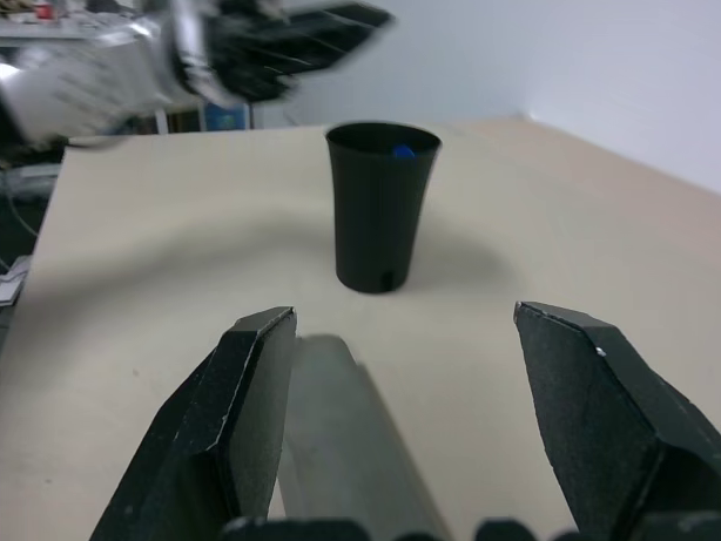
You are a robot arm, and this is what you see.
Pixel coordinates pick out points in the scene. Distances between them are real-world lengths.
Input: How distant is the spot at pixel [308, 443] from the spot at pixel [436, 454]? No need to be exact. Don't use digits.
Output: Six centimetres
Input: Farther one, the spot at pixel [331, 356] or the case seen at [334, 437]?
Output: The spot at pixel [331, 356]
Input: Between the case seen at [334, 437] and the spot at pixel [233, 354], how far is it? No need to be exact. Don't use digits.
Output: Seventeen centimetres
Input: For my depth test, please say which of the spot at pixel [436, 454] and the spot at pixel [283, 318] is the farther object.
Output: The spot at pixel [436, 454]
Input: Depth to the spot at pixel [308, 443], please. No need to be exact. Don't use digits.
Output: Twenty-two centimetres
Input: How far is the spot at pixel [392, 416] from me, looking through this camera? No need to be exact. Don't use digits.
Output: Twenty-five centimetres
